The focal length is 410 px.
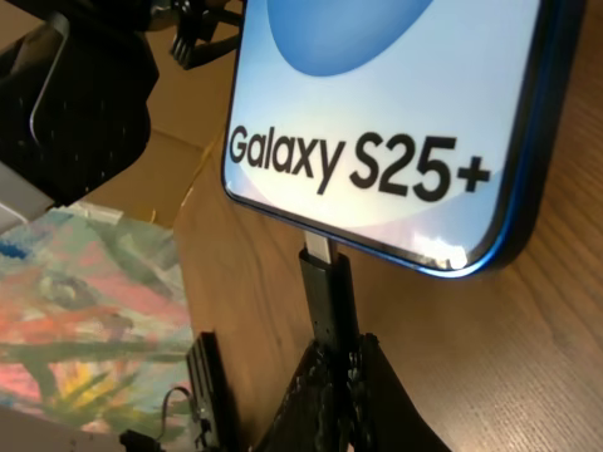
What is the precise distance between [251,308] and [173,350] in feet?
2.473

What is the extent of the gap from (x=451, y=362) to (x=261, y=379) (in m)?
0.276

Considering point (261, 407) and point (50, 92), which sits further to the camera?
point (261, 407)

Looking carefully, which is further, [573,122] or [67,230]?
[67,230]

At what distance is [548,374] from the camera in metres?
0.260

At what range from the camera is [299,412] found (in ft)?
0.221

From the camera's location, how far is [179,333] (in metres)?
1.184

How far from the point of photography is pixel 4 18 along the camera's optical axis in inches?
23.91

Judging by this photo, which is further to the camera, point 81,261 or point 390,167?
point 81,261

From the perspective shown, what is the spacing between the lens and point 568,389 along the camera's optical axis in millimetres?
248

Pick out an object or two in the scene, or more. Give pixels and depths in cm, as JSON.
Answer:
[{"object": "charger", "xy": [328, 295], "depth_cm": 8.4}]

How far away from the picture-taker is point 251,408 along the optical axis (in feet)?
1.710

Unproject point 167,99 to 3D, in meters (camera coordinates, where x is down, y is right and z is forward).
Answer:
(-0.232, -0.244, 0.763)

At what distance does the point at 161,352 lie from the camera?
47.48 inches

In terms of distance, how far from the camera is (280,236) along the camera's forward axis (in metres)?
0.563

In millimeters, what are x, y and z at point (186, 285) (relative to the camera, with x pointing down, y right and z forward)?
(111, -213, 778)

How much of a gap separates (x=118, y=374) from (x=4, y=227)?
1170 millimetres

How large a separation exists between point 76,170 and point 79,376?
118.3 centimetres
